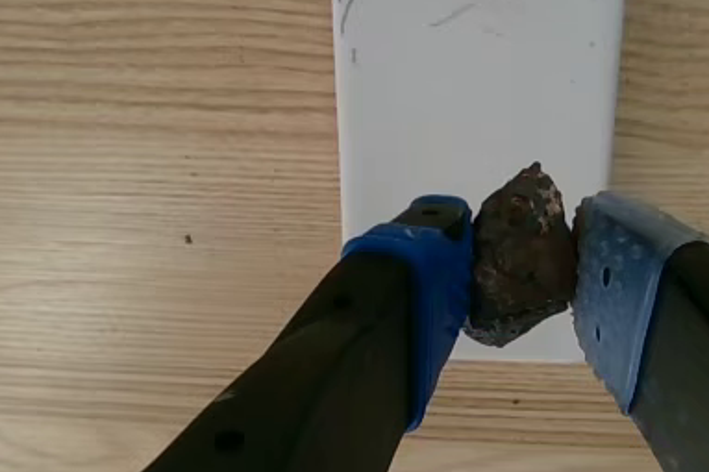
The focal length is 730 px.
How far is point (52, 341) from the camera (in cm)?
19.7
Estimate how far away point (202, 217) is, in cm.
18.2
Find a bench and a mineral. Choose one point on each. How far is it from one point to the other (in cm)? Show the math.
Bench: pixel (80, 47), depth ≈ 17.0 cm
Mineral: pixel (521, 252), depth ≈ 13.2 cm
Difference across the image ≈ 11.1 cm
Depth difference = 17.0 - 13.2 = 3.8 cm
Straight-line distance = sqrt(difference across the image^2 + depth difference^2) = sqrt(11.1^2 + 3.8^2) = 11.7 cm
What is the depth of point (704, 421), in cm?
10.1
